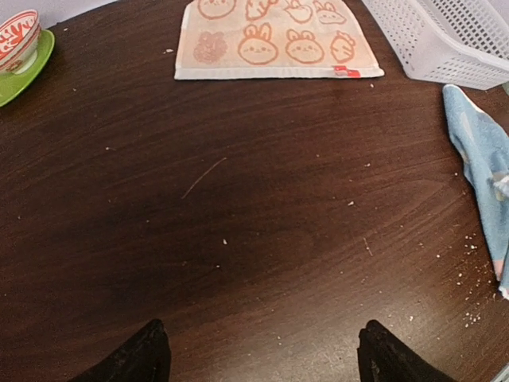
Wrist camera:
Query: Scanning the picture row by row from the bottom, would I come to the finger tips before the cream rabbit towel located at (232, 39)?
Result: Yes.
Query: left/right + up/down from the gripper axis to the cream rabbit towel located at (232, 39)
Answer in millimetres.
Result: Go 38 mm left and 145 mm up.
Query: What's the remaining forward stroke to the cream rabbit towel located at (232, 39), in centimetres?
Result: Still 27 cm.
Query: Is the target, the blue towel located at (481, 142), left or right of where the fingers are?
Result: From what I can see, right.
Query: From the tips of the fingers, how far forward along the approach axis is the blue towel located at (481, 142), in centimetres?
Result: Estimated 23 cm.
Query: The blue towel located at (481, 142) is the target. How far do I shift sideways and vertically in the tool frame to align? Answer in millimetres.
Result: Shift 308 mm right and 41 mm up.
